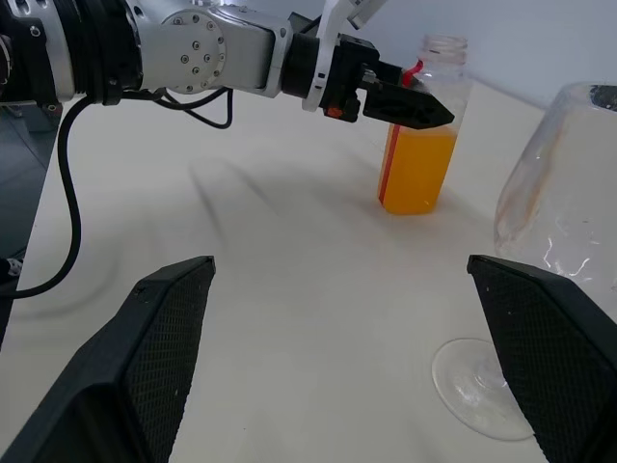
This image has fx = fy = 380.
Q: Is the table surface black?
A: No, it's white.
Q: How far is the bottle at (422, 145) from pixel (111, 53)? No need to be exact.
A: 24 centimeters
Q: Need to know the nearer one: pixel (178, 175) or pixel (111, 53).
A: pixel (111, 53)
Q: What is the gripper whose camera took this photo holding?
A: Its black fingers are open with nothing held between them.
Q: Please report how much more distance separates the camera from the bottle at (422, 145) than from pixel (517, 358). No need to be exact.
A: 25 centimeters
Q: Can you tell how far pixel (395, 428) is from the camera? No need to be exact.
A: 21 centimeters
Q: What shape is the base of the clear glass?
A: Round and flat, like a disc
